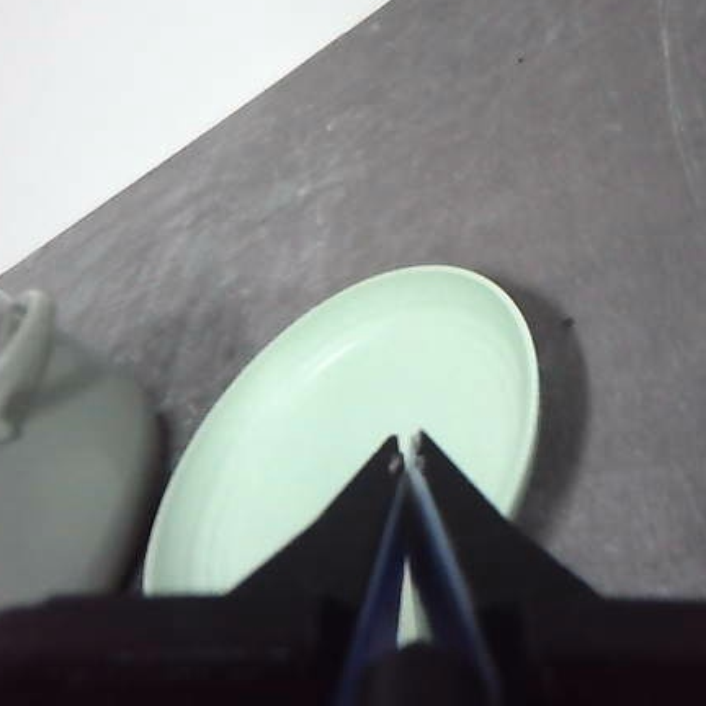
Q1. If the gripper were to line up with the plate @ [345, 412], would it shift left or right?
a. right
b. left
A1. b. left

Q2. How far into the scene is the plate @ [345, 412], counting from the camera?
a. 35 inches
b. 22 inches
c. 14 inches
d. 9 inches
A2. c. 14 inches

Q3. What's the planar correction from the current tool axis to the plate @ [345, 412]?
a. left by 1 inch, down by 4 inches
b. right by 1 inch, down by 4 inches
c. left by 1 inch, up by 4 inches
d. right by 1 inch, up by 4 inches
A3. a. left by 1 inch, down by 4 inches

